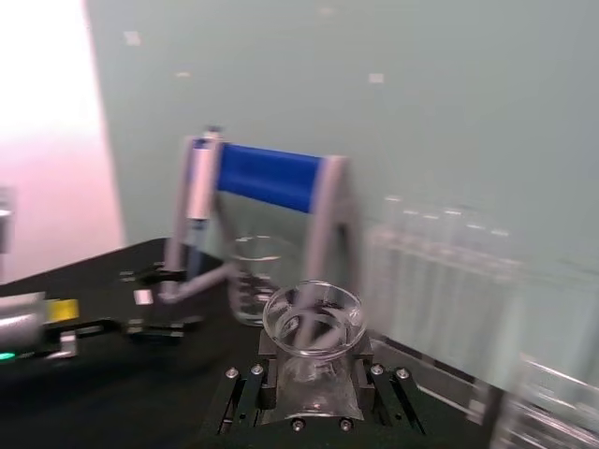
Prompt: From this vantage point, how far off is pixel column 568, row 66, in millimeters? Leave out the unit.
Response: 326

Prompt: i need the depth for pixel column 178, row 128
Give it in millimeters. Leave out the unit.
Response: 759

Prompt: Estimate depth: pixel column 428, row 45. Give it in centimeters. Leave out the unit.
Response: 40.0

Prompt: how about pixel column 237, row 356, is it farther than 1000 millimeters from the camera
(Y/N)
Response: N

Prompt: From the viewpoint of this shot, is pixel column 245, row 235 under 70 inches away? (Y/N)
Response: Y

